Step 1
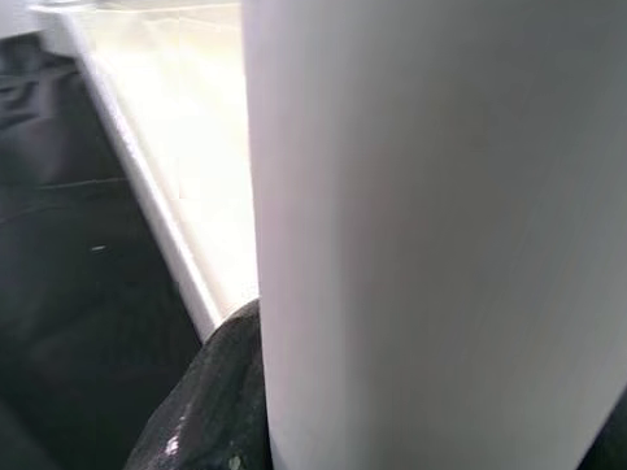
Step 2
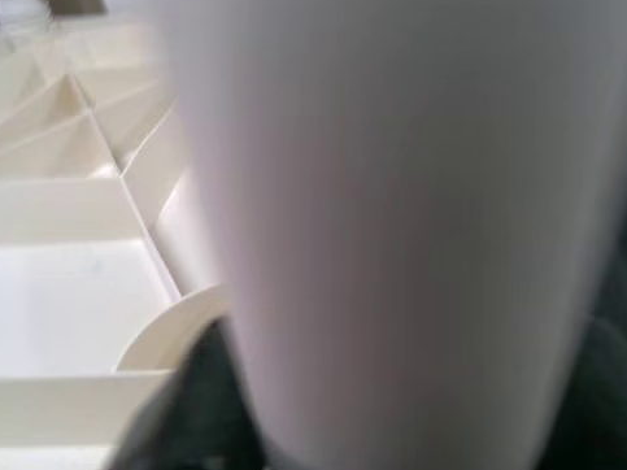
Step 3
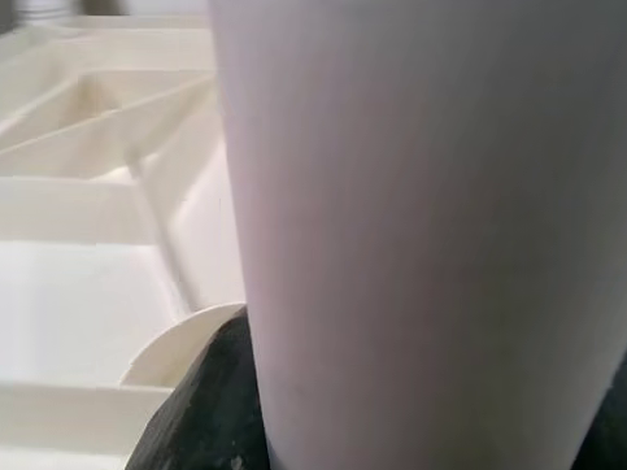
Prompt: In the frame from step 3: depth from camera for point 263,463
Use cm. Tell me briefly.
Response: The camera sees point 263,463 at a depth of 6.0 cm.

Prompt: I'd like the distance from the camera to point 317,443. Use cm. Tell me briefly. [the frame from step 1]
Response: The camera's distance to point 317,443 comes out to 5.7 cm.

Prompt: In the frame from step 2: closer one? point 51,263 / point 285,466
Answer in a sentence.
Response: In the depth comparison of point 51,263 and point 285,466, the closer one is point 285,466.

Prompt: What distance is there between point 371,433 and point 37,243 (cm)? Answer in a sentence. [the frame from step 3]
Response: A straight line from point 371,433 to point 37,243 would be 23.2 cm long.

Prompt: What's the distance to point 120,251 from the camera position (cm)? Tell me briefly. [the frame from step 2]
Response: The camera's distance to point 120,251 comes out to 24.5 cm.

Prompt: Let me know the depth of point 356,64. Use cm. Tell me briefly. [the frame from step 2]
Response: The z-distance from the camera to point 356,64 is 4.4 cm.

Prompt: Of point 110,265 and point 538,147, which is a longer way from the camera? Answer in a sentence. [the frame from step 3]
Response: From the camera's viewpoint, the farther of point 110,265 and point 538,147 is point 110,265.

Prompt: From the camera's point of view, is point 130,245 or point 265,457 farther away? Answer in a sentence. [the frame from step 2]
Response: Ranking point 265,457 and point 130,245 by depth, the farther comes out as point 130,245.

